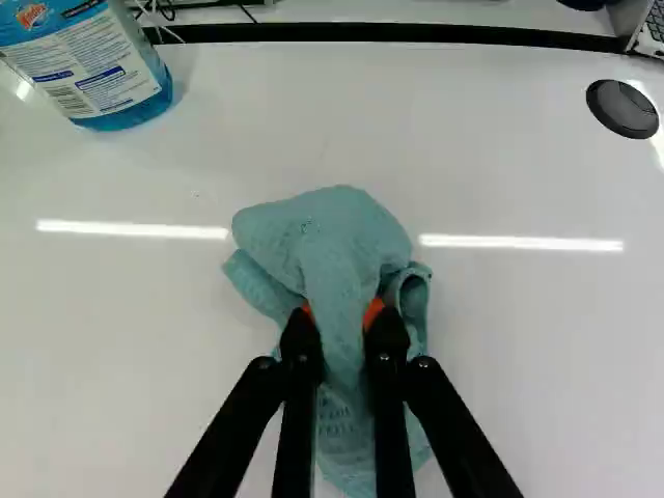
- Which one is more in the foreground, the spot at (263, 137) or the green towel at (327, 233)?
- the green towel at (327, 233)
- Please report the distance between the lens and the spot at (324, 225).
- 12.9 cm
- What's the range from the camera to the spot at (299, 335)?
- 11.7 cm
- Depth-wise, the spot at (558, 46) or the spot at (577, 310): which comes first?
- the spot at (577, 310)
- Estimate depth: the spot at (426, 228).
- 22.9 cm
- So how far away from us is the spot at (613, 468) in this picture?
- 17.1 cm
